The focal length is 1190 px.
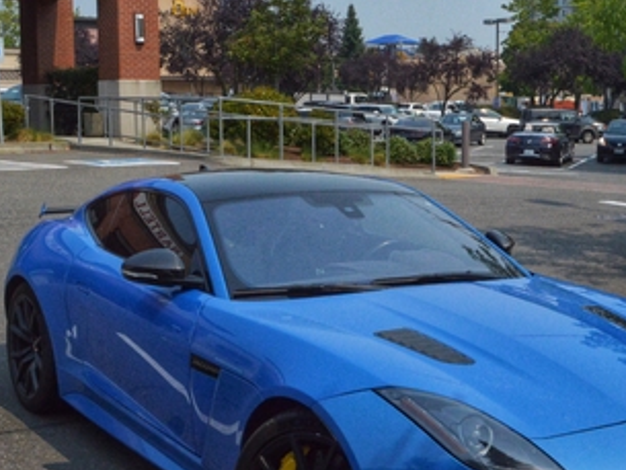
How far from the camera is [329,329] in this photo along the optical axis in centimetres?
438

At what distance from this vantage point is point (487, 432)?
3.69 metres

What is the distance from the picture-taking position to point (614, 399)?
155 inches

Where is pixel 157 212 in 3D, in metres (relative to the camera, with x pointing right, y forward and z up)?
(-0.74, 5.73, 0.11)

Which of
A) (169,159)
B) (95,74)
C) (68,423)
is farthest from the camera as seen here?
(95,74)

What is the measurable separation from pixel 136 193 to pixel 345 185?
108cm

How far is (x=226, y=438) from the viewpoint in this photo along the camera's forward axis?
450 cm

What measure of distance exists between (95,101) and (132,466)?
2766 centimetres

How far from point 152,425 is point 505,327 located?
5.33 feet

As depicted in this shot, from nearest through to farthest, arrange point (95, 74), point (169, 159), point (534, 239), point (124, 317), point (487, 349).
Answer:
1. point (487, 349)
2. point (124, 317)
3. point (534, 239)
4. point (169, 159)
5. point (95, 74)

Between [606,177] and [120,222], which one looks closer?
[120,222]

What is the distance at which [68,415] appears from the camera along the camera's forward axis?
6.52m

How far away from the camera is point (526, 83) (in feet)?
250

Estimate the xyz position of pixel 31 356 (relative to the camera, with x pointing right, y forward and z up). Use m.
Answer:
(-1.51, 6.54, -0.66)

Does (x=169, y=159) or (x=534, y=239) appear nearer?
(x=534, y=239)

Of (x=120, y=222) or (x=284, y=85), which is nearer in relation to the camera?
(x=120, y=222)

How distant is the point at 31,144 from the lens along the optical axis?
2706cm

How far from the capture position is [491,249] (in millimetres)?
5760

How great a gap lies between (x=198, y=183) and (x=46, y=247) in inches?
48.6

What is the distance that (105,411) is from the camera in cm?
562

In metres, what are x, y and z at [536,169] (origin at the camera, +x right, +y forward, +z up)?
(6.14, 32.43, 1.80)

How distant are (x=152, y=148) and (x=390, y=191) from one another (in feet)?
74.3

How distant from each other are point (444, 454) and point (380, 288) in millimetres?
1413
